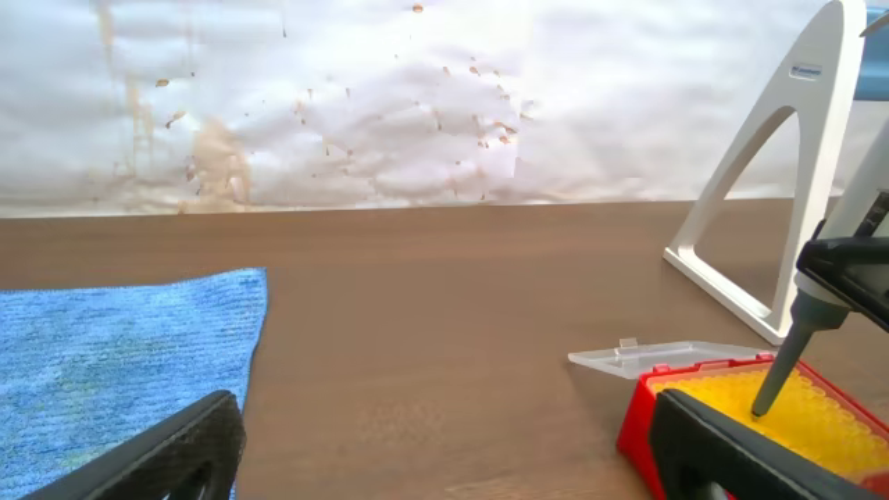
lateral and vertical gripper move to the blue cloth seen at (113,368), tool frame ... 25 cm to the left and 15 cm down
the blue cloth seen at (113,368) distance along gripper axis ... 17 cm
